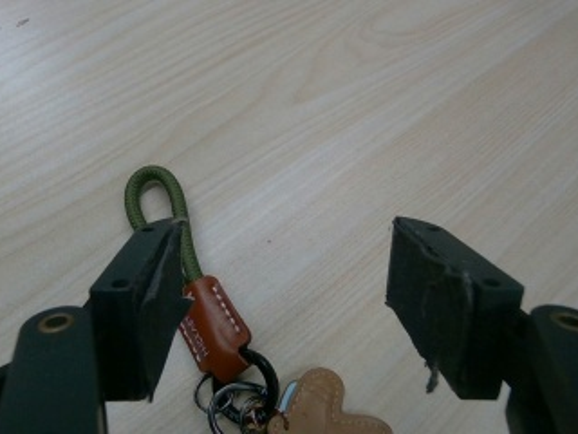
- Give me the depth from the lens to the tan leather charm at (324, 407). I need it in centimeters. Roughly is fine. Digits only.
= 15
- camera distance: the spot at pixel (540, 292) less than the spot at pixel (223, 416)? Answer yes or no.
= no
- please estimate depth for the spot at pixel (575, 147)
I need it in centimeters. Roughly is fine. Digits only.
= 24
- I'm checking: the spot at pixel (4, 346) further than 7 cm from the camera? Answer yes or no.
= yes
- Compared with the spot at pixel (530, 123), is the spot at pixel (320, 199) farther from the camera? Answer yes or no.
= no
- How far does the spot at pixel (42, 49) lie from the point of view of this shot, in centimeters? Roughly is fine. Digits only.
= 22
